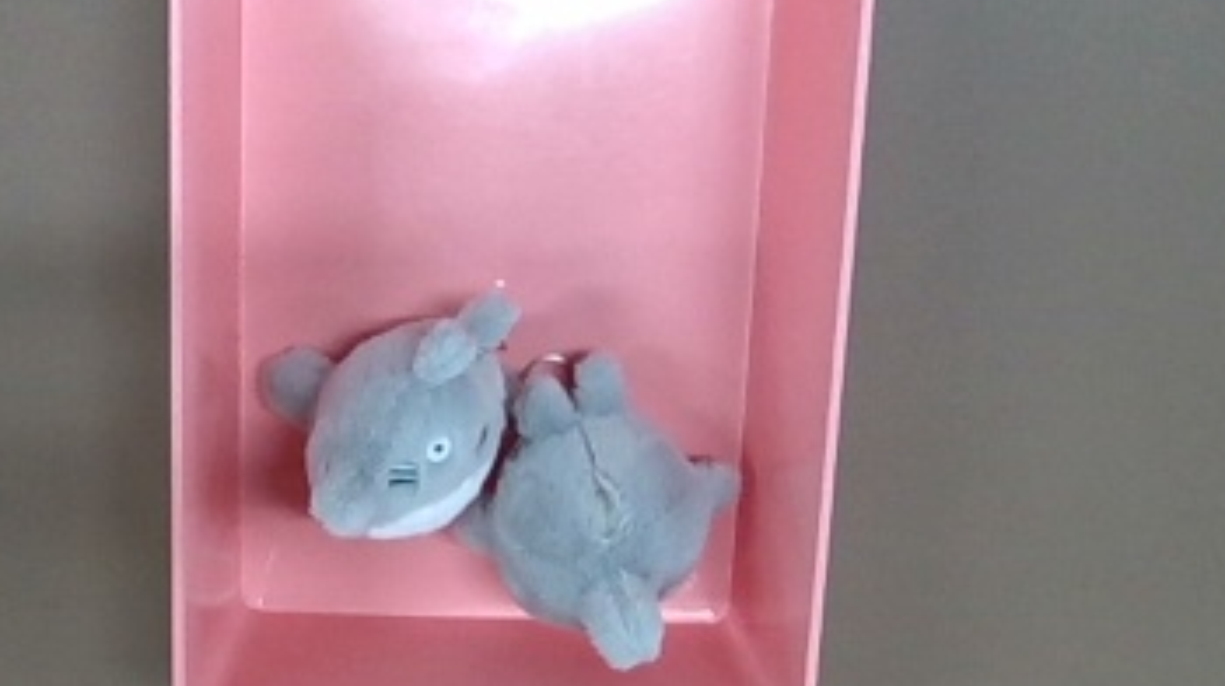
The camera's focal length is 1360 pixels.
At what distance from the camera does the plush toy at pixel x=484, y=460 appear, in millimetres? Depth: 533mm.
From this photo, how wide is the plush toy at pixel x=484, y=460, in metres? Maybe 0.081m.
